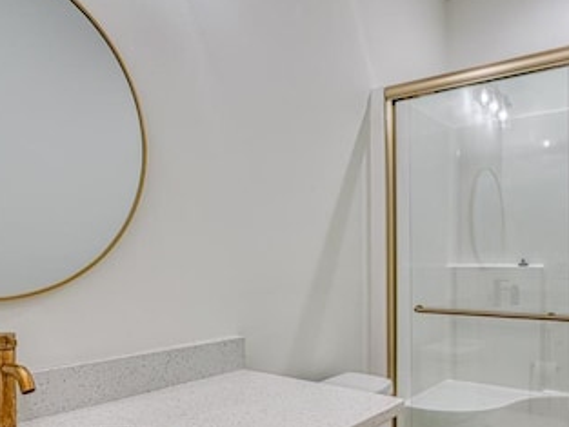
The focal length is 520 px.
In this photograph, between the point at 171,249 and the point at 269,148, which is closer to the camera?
the point at 171,249

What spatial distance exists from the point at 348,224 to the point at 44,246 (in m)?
1.21

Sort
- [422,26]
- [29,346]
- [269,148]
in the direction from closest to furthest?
[29,346], [269,148], [422,26]

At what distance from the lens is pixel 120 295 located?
1.20 meters

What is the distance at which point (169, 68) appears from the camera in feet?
4.55

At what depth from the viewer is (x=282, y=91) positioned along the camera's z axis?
1.76 meters

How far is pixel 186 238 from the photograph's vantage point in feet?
4.51

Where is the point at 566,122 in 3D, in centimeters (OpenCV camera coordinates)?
(111, -35, 206)

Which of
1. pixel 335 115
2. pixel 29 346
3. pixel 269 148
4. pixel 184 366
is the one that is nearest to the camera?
pixel 29 346

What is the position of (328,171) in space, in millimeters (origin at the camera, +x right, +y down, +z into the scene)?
(165, -149, 1962)

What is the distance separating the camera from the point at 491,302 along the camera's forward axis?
213cm

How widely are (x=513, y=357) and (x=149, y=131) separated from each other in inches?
65.7

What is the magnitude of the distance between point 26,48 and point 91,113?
174 millimetres

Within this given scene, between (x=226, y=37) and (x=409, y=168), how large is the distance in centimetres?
100

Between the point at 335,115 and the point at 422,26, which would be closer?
the point at 335,115

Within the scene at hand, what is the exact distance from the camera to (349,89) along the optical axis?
2099 mm

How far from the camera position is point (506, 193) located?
218cm

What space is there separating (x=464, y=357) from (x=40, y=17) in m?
1.94

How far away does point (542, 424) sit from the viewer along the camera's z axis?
6.39ft

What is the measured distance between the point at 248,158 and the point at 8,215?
28.4 inches

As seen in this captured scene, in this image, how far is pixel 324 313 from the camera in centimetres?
187

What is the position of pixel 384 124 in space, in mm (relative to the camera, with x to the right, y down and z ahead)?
(412, -357, 2168)
